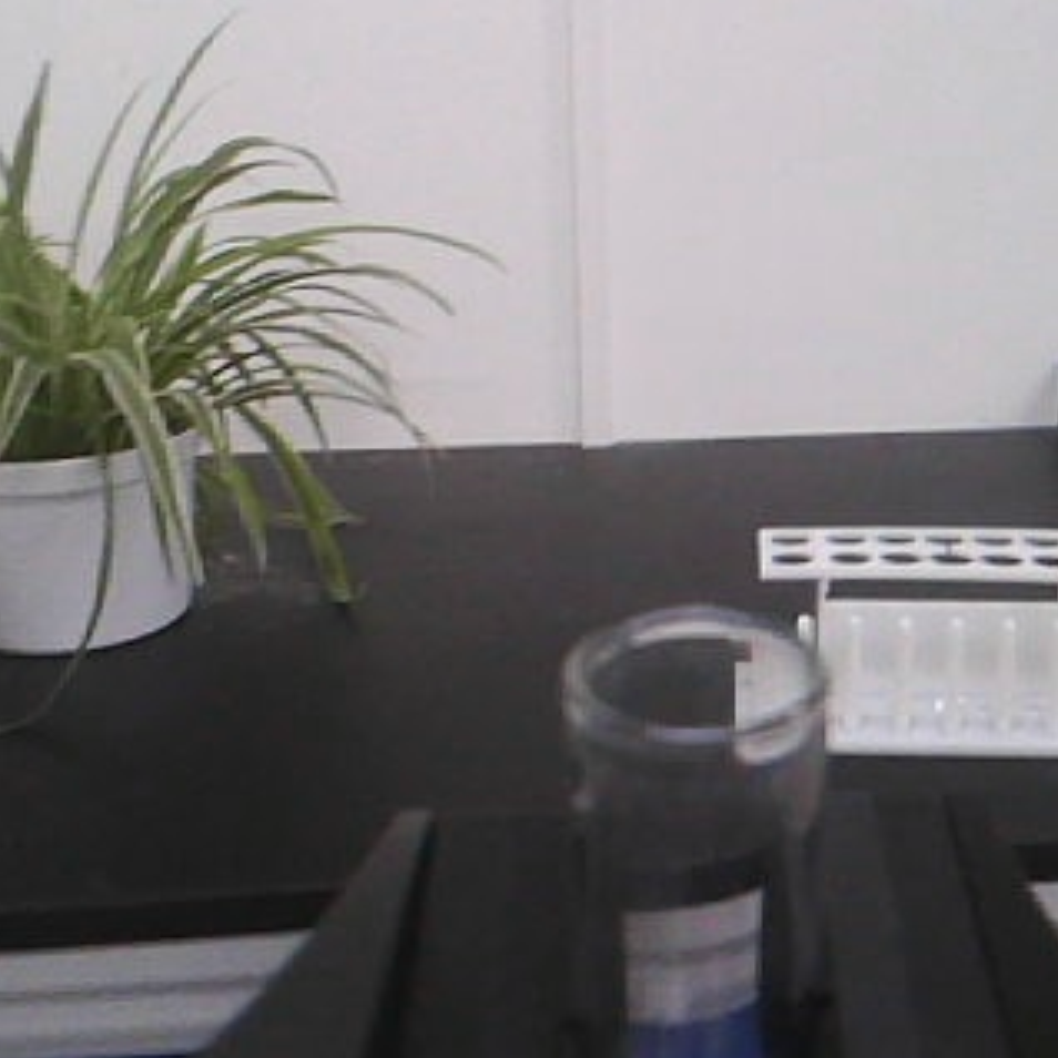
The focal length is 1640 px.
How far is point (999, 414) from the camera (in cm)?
151.6
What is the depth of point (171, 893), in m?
0.757
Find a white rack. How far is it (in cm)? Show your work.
Position in the image: (959, 673)
Edge pixels: (959, 752), (963, 529)
Apparent size = sqrt((963 - 959)^2 + (752 - 529)^2) = 223 px
True size ≈ 12.6 cm
Depth = focal length * true size / apparent size = 1640 * 12.6 / 223 = 92.7 cm
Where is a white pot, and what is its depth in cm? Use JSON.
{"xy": [21, 524], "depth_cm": 97.2}
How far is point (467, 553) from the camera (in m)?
1.184
